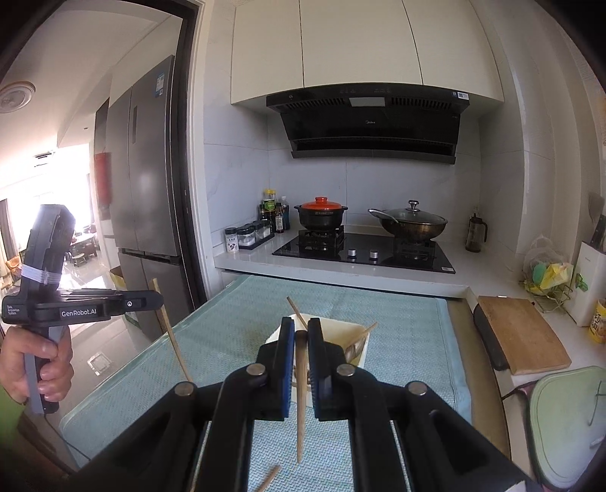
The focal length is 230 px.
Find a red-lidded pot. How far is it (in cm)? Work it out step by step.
Position in the image: (320, 214)
Edges: (299, 214), (342, 214)
Size in pixels = 342 - 299 = 43 px
Actual size ≈ 19.8 cm
Distance from the camera = focal length * actual size / size in pixels = 230 * 19.8 / 43 = 105.9 cm
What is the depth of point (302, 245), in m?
1.058
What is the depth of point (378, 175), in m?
1.138
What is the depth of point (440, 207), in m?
1.063
